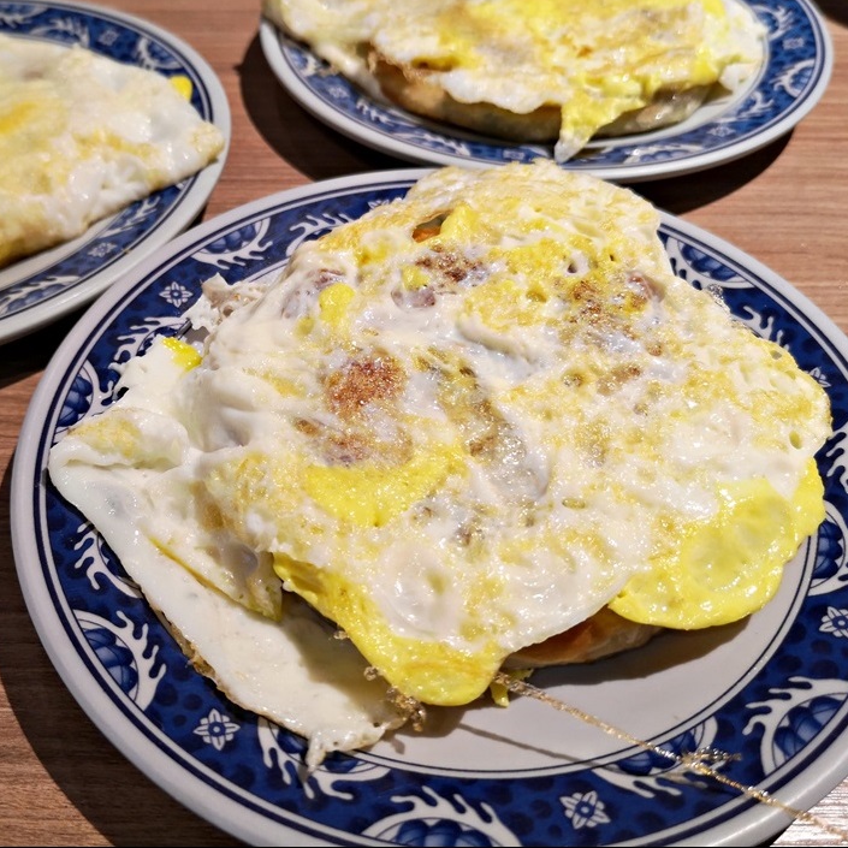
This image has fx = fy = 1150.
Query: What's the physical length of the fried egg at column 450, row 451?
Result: Approximately 15.0 centimetres.
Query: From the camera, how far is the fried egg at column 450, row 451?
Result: Approximately 23.3 centimetres.
